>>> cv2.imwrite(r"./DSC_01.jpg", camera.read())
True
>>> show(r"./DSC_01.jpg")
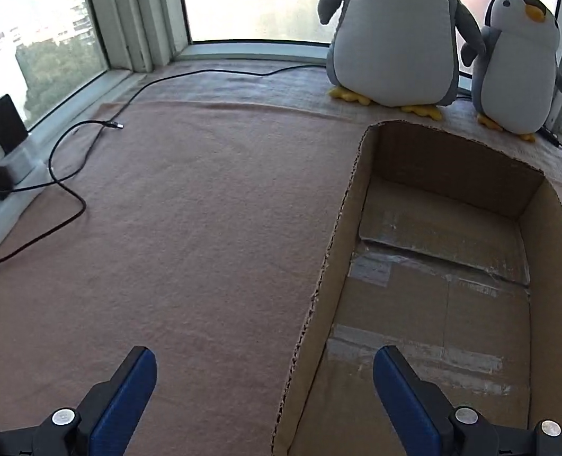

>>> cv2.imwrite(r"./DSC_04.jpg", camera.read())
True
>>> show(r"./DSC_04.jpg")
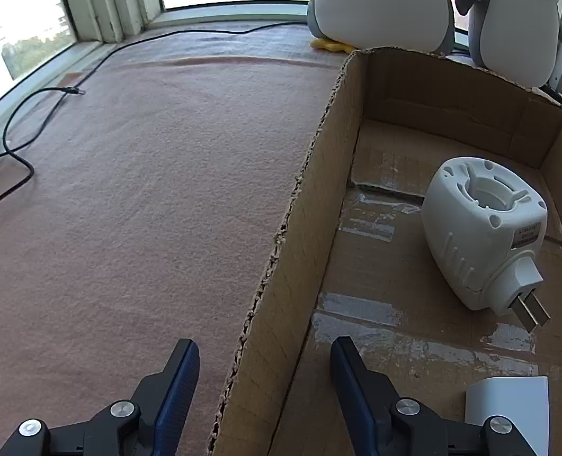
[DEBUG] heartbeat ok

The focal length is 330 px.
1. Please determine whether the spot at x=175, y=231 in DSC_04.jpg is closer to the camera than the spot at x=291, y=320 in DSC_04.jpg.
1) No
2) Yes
1) No
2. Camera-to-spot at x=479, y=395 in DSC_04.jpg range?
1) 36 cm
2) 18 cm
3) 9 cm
3) 9 cm
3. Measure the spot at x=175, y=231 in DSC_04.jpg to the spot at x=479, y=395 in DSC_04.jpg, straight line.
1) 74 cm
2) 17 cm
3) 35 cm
2) 17 cm
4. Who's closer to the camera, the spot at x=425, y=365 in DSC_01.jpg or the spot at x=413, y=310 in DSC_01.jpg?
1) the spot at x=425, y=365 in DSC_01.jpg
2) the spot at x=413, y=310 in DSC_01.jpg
1) the spot at x=425, y=365 in DSC_01.jpg
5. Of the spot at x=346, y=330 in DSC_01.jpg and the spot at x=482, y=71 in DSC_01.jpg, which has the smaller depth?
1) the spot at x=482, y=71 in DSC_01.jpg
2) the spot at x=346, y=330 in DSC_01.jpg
2) the spot at x=346, y=330 in DSC_01.jpg
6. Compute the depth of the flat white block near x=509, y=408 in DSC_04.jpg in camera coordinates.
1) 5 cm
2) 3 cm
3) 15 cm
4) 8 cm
4) 8 cm
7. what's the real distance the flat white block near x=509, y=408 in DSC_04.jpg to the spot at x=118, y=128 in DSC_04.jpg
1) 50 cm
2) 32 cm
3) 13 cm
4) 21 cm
2) 32 cm
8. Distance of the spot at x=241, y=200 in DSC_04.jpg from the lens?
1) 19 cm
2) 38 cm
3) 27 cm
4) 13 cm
1) 19 cm
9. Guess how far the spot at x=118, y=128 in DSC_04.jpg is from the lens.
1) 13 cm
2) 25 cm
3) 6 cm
2) 25 cm
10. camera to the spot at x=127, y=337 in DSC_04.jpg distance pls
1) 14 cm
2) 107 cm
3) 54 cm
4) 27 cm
1) 14 cm
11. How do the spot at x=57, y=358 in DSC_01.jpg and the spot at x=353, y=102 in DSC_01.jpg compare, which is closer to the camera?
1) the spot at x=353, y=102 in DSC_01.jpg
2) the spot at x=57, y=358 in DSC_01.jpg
2) the spot at x=57, y=358 in DSC_01.jpg
